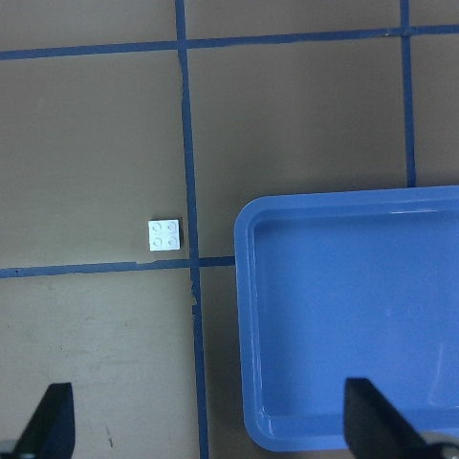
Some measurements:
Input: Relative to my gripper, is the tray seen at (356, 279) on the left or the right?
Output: right
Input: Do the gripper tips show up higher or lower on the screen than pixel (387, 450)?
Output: higher
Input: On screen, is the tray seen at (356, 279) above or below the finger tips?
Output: above
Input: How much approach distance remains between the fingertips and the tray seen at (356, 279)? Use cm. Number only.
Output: 32.4
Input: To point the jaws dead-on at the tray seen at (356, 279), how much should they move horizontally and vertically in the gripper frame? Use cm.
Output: right by 18.7 and down by 3.2
